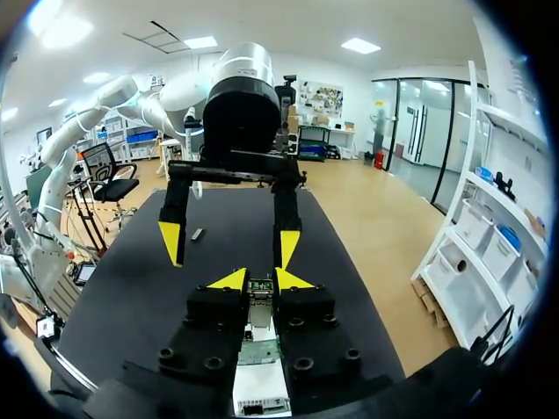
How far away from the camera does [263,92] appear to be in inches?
4.90

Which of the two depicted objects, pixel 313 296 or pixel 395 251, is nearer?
pixel 313 296

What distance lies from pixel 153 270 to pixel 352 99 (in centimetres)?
479.3

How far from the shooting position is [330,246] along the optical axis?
1.574ft

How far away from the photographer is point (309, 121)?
3.866m

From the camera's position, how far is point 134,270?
335 mm

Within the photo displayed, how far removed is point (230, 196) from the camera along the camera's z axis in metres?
0.681

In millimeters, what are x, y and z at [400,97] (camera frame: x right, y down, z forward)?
(2755, -2463, 2927)

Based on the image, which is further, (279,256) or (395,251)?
(395,251)

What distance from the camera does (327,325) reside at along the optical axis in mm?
67

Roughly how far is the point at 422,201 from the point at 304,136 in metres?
2.835

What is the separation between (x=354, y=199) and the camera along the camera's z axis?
2390 millimetres

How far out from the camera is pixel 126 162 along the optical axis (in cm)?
329.6

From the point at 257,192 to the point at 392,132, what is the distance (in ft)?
13.714

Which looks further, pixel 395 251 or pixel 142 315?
pixel 395 251

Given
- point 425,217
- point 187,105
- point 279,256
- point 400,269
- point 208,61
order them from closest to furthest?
point 279,256 < point 187,105 < point 400,269 < point 425,217 < point 208,61

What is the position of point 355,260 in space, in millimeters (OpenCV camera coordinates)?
(646, 433, 1446)

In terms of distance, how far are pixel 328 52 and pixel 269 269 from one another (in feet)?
15.001

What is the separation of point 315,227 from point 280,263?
0.401 metres

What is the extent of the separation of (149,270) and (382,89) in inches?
197.81

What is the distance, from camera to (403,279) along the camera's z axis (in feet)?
4.020

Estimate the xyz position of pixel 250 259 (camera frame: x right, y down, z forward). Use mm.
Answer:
(-69, 119, 426)

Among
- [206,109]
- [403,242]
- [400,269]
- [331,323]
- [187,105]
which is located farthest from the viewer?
[403,242]
